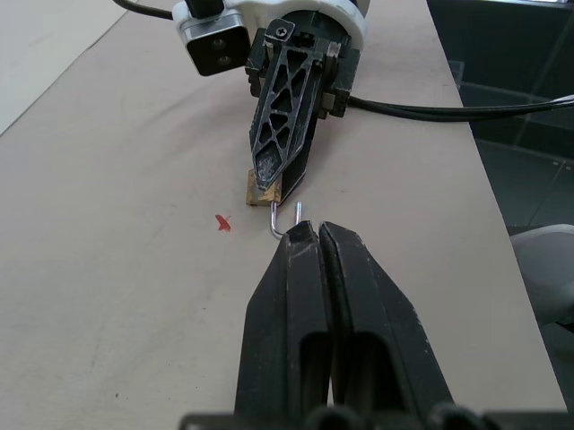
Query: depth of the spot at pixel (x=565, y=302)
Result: 31.4 cm
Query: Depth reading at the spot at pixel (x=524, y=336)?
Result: 16.2 cm
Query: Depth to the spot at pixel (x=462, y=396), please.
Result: 15.0 cm
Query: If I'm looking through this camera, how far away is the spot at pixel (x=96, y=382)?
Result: 16.3 cm
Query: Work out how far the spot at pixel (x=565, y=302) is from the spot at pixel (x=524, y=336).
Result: 20.9 cm
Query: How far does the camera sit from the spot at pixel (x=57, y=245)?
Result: 21.6 cm
